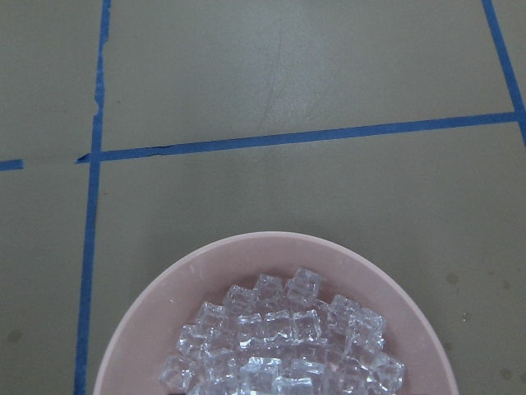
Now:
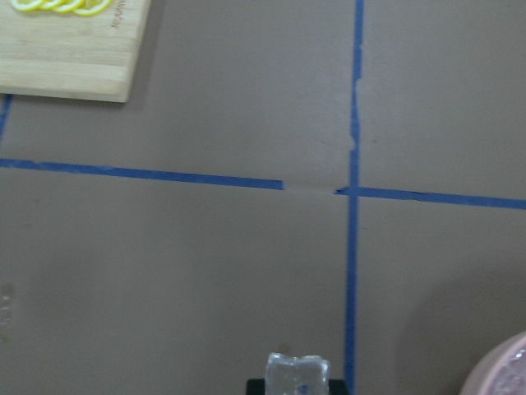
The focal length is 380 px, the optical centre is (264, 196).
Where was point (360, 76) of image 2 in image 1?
[107, 39]
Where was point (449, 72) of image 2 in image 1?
[199, 21]
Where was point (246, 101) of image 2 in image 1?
out of view
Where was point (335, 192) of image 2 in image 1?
[76, 161]
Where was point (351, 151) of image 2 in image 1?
[94, 117]
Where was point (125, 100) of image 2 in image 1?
out of view
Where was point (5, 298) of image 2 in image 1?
out of view
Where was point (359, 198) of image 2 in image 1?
[101, 163]
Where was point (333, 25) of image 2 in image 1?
out of view
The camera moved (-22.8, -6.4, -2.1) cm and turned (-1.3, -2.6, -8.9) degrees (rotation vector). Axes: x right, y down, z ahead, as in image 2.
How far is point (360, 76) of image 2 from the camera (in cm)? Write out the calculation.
In image 1: (107, 39)
Lens distortion: small
Without the rotation = (107, 39) rotated by (1.3, 2.6, 8.9) degrees = (152, 10)
Parallax in x = 152 - 360 = -208 px
Pixels from centre = 152 - 264 = -112 px
Depth = (focal length × move right - pixels from centre × move ahead) / parallax = (380 × (-22.8) - (-112) × (-2.1)) / (-208) = (-8664 - 235.2) / (-208) = -8899.2 / (-208) = 42.8 cm
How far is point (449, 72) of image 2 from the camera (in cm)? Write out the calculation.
In image 1: (199, 21)
Lens distortion: small
Without the rotation = (199, 21) rotated by (1.3, 2.6, 8.9) degrees = (245, 5)
Parallax in x = 245 - 449 = -204 px
Pixels from centre = 245 - 264 = -19 px
Depth = (focal length × move right - pixels from centre × move ahead) / parallax = (380 × (-22.8) - (-19) × (-2.1)) / (-204) = (-8664 - 39.9) / (-204) = -8703.9 / (-204) = 42.7 cm
